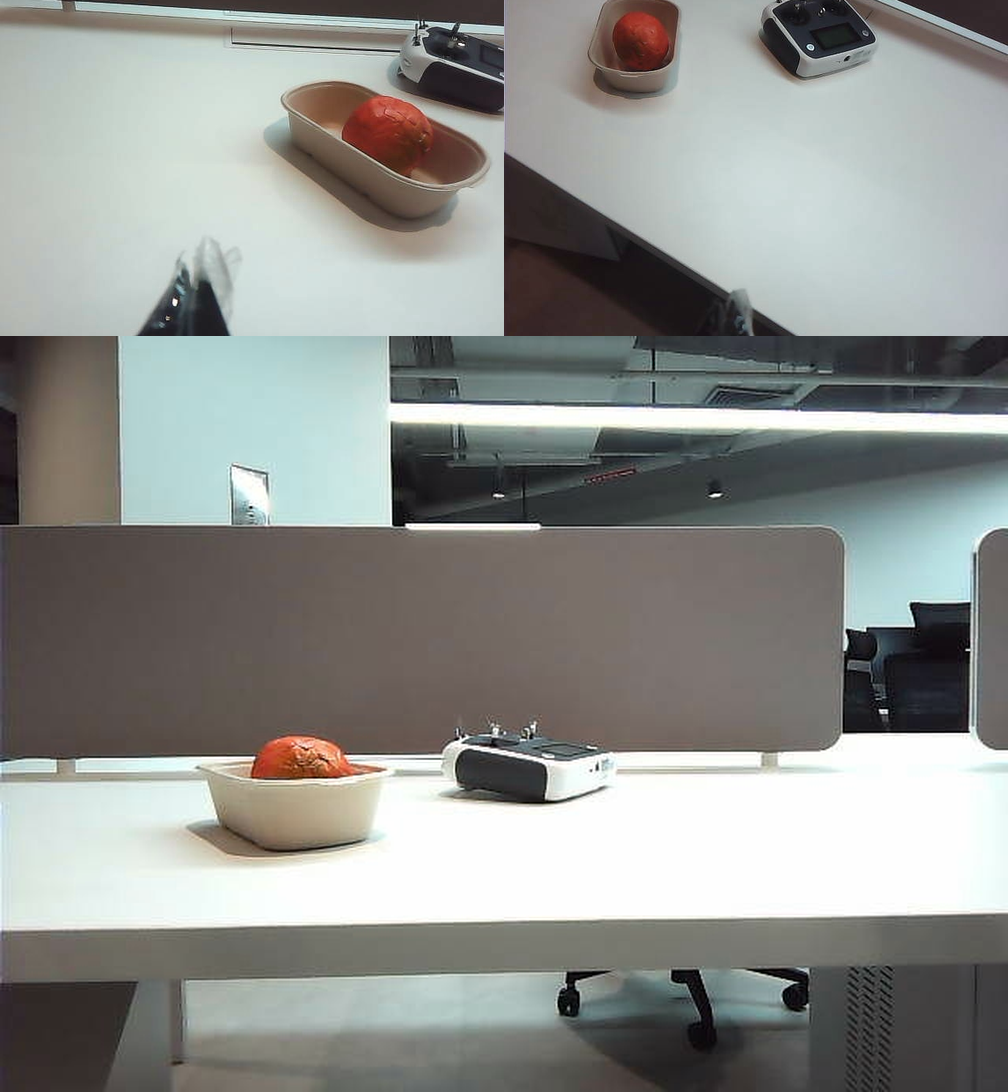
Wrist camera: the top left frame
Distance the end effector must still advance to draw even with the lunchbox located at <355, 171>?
Roughly 217 mm.
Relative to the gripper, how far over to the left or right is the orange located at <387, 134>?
140 mm to the right.
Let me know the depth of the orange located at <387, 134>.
Roughly 338 mm.
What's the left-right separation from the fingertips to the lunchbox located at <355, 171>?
114 mm to the right.
